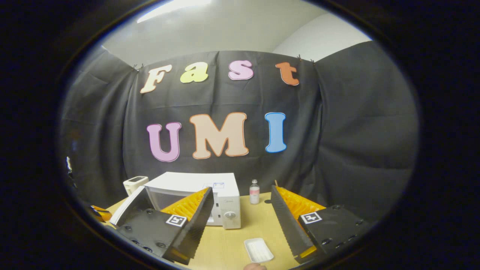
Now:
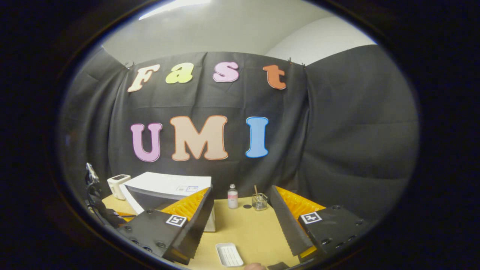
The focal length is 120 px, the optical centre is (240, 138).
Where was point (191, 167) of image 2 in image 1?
[213, 164]
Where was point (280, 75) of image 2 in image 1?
[292, 72]
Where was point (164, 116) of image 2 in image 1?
[182, 115]
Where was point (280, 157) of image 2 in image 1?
[298, 151]
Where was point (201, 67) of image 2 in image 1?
[215, 66]
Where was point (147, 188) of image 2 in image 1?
[170, 188]
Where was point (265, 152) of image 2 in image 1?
[284, 147]
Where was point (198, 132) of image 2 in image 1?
[219, 129]
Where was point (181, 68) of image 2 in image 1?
[195, 68]
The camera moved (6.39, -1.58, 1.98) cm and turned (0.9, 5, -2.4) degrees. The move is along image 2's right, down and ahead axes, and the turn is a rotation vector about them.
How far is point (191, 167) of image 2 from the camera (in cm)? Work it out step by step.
In image 1: (213, 164)
Lens distortion: too large to triangulate
Depth by eye ~ 69.8 cm
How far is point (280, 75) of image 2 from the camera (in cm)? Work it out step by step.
In image 1: (292, 72)
Lens distortion: too large to triangulate
Depth by eye ~ 86.7 cm
